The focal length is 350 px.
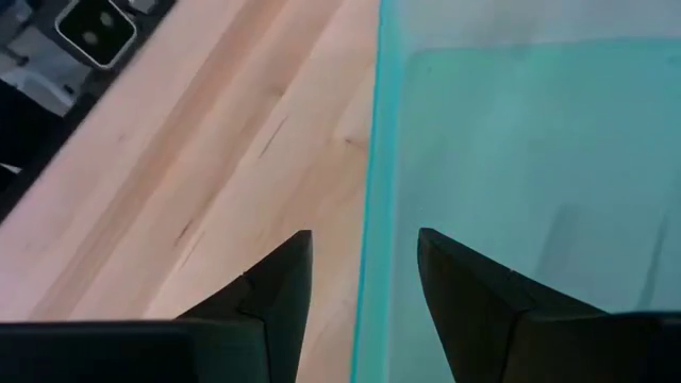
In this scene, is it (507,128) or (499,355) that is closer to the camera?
(499,355)

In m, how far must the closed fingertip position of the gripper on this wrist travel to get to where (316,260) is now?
0.086

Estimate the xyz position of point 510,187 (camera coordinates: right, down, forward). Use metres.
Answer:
(0.092, -0.001, 0.186)

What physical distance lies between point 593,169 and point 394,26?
0.153 meters

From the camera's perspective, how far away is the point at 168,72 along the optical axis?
0.263 m

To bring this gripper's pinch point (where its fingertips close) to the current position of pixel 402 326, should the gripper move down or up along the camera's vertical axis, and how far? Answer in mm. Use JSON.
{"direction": "down", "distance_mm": 49}

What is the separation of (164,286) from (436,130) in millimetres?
184

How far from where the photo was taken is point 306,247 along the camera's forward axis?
94mm

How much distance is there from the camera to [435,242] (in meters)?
0.093

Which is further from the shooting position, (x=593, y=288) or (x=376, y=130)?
(x=376, y=130)

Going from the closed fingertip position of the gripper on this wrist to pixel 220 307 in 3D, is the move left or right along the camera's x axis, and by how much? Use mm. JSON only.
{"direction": "left", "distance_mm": 31}

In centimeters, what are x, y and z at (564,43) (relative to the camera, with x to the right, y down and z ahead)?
(14.0, -9.0, 21.2)

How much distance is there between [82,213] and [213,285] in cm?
11.3

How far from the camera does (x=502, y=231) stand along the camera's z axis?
0.178m

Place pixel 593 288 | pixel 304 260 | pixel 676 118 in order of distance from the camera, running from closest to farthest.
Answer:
pixel 304 260 < pixel 593 288 < pixel 676 118

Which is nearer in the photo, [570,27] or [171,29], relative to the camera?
[570,27]

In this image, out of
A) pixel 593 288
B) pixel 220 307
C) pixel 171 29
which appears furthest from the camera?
pixel 171 29

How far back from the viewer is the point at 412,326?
0.556ft

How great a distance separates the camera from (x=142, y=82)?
0.264m

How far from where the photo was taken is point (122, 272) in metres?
0.208

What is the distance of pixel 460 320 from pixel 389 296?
0.330 ft

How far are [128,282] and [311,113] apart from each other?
5.98 inches

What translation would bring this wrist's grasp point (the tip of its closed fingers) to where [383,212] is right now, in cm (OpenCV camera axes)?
(1.4, -0.6, 8.3)

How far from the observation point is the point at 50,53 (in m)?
0.234

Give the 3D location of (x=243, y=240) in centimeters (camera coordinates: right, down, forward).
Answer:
(-5.6, 3.0, 20.2)

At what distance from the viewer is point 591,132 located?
189mm

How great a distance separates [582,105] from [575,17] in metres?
0.066
